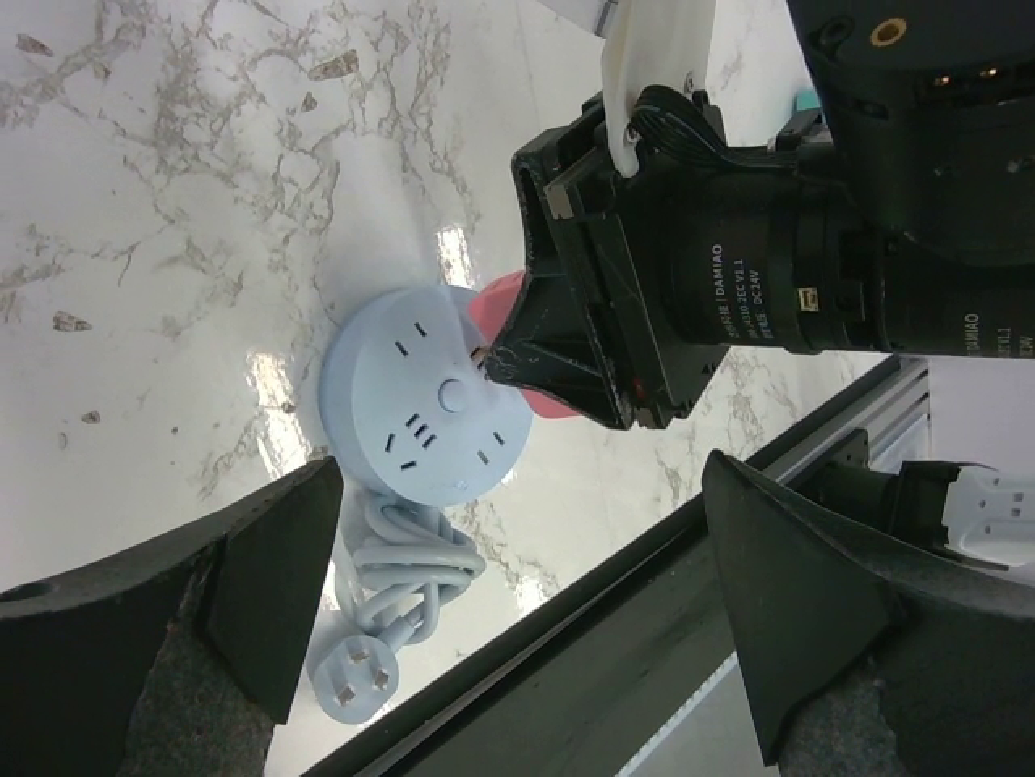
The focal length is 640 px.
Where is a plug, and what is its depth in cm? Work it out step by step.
Position in the image: (358, 675)
Edge pixels: (330, 651), (382, 704)
Span in pixels = √((382 − 330)² + (704 − 651)²) = 74 px
True span ≈ 3.3 cm
Distance from the camera = focal length × true span ÷ span in pixels = 640 × 3.3 ÷ 74 = 28.5 cm
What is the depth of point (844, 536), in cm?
9.3
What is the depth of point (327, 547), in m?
0.138
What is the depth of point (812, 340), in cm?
16.8
